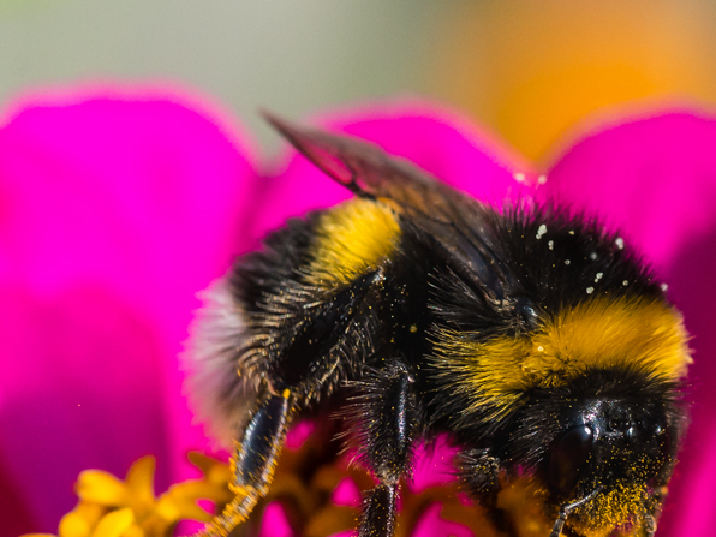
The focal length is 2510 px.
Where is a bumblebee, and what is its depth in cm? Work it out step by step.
Position in the image: (449, 356)
Edge pixels: (213, 288), (680, 423)
Apparent span = √((680 - 213)² + (423 - 288)²) = 486 px
Physical span ≈ 1.6 cm
Depth = focal length · physical span / apparent span = 2510 · 1.6 / 486 = 8.3 cm
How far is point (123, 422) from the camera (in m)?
0.100
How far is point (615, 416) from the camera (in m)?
0.079
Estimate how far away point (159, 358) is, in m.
0.099
